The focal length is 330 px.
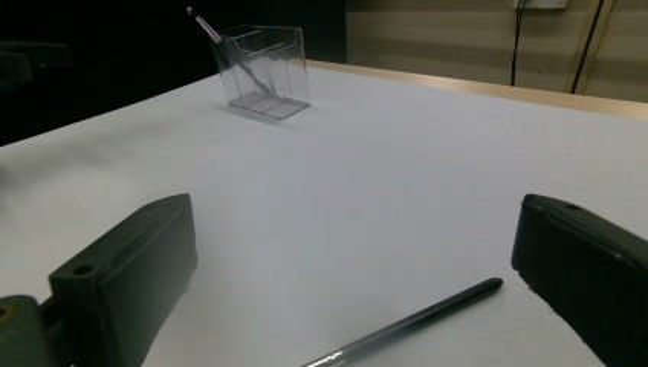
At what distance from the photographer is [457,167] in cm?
30.1

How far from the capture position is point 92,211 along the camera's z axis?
312 millimetres

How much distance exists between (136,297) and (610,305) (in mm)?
93

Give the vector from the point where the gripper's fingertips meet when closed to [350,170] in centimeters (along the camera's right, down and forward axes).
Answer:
(1.7, -1.8, 20.5)

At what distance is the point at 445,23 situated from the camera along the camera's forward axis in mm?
1439

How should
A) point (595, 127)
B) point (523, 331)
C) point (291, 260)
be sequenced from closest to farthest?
point (523, 331) < point (291, 260) < point (595, 127)

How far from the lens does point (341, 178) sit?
310 millimetres

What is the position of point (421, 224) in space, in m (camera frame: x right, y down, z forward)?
(0.073, 0.031, 0.247)

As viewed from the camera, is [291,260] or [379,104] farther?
[379,104]

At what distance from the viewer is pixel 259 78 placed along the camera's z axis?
0.421m

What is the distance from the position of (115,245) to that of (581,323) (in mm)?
99

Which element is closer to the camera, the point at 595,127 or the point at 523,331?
the point at 523,331

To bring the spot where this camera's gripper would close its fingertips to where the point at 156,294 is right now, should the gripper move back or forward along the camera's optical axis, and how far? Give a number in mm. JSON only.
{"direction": "back", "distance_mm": 42}

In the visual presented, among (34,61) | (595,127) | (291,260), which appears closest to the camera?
(291,260)

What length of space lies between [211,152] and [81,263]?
341 millimetres

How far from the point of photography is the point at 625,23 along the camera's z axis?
110.0 centimetres

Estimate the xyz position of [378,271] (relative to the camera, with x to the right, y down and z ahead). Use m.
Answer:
(0.036, 0.057, 0.215)

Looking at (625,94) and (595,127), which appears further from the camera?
(625,94)

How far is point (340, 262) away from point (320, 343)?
0.058 metres

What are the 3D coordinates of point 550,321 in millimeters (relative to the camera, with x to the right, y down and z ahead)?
(120, 73, 174)

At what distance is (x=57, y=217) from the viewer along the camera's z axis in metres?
0.311

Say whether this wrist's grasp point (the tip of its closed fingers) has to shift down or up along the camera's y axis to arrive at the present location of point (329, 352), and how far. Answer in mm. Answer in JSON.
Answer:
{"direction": "down", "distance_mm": 84}

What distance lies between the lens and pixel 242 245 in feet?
0.825

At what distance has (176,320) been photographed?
204 mm

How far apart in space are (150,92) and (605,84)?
5.048 ft

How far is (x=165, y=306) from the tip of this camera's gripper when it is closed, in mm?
62

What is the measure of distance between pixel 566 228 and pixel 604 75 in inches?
60.62
